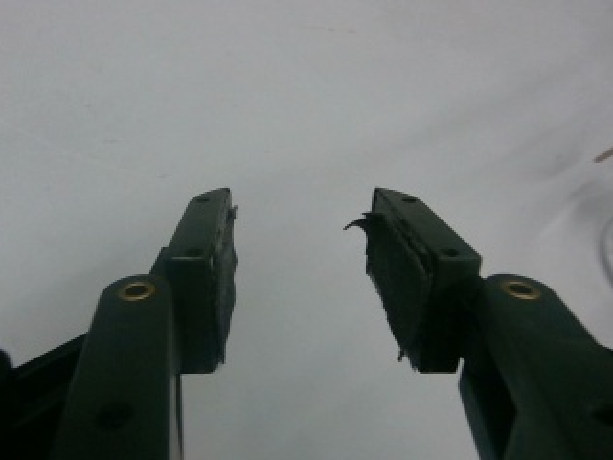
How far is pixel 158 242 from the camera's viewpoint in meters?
0.181

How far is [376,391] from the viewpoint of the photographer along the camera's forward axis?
0.177 metres

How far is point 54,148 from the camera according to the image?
188mm

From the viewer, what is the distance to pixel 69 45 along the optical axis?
219 mm

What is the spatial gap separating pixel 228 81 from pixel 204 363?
0.632 feet

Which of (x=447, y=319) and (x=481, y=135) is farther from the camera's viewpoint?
(x=481, y=135)

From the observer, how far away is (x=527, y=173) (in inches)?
10.35

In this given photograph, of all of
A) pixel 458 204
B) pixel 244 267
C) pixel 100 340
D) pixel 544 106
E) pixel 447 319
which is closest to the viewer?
pixel 100 340

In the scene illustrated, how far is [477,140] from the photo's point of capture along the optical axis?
26.5 cm

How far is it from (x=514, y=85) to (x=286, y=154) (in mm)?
184

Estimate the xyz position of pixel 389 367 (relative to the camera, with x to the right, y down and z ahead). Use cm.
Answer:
(3.6, 5.9, 18.3)

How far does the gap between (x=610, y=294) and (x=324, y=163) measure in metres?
0.168

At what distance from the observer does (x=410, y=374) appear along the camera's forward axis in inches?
7.26

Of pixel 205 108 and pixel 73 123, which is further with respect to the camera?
pixel 205 108

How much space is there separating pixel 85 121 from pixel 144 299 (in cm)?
16.7

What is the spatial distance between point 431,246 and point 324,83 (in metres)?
0.197

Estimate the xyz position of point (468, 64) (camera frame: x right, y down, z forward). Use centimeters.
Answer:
(11.2, -11.6, 29.9)

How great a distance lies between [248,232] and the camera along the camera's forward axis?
0.641 feet

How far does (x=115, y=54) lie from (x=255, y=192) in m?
0.115

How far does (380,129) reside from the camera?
9.80 inches

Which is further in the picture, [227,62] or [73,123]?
[227,62]

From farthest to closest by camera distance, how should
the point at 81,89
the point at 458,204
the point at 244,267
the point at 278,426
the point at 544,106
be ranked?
the point at 544,106 → the point at 458,204 → the point at 81,89 → the point at 244,267 → the point at 278,426

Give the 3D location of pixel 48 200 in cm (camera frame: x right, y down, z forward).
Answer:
(-11.5, -1.3, 17.6)
